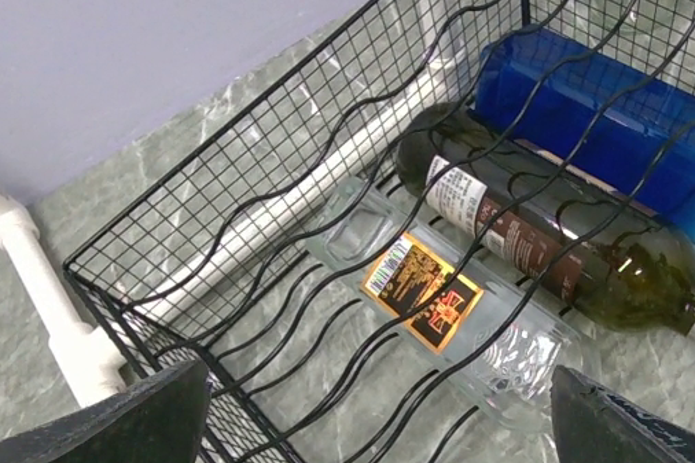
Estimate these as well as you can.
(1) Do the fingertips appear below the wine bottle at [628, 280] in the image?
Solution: Yes.
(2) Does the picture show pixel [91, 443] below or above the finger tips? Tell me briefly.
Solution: In the picture, pixel [91, 443] is below the finger tips.
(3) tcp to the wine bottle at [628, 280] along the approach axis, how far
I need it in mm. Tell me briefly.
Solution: The axial distance from the jaws to the wine bottle at [628, 280] is 142 mm.
